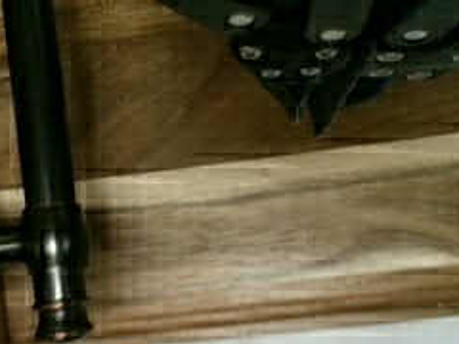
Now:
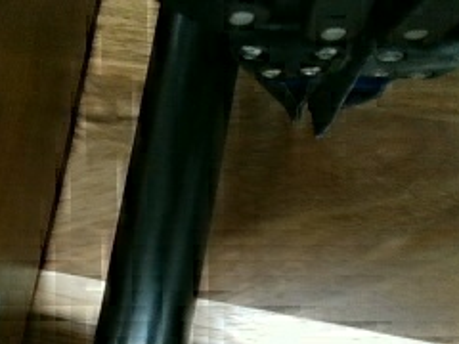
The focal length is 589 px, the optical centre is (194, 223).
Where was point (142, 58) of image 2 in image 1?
out of view
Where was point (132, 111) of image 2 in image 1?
[2, 78]
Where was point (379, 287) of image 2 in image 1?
[181, 142]
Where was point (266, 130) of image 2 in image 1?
[89, 66]
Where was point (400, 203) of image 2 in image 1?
[180, 88]
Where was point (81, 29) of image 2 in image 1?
out of view
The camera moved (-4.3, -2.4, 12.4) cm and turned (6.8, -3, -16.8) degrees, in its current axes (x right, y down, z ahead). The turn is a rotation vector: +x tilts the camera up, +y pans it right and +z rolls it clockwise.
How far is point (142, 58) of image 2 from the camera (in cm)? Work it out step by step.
In image 1: out of view, so can't triangulate
Estimated depth ≈ 20.9 cm
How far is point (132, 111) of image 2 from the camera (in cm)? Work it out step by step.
In image 1: (2, 78)
Lens distortion: small
Without the rotation = (2, 78) rotated by (-6.8, 3, 16.8) degrees = (78, 108)
Parallax in x = 78 - 132 = -54 px
Pixels from centre = 78 - 194 = -116 px
Depth = (focal length × move right - pixels from centre × move ahead) / parallax = (589 × (-4.3) - (-116) × 12.4) / (-54) = (-2532.7 - (-1438.4)) / (-54) = -1094.3 / (-54) = 20.3 cm
